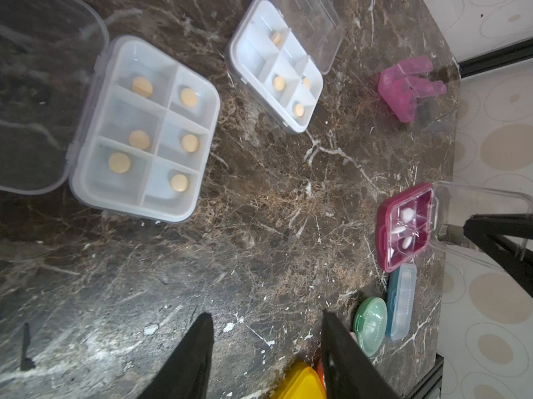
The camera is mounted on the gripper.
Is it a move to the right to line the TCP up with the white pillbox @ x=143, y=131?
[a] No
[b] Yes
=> a
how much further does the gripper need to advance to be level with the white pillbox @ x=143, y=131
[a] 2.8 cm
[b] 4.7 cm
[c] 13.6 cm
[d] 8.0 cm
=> d
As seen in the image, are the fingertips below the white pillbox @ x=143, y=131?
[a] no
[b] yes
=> b
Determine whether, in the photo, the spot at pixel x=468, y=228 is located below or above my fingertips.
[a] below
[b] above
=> b
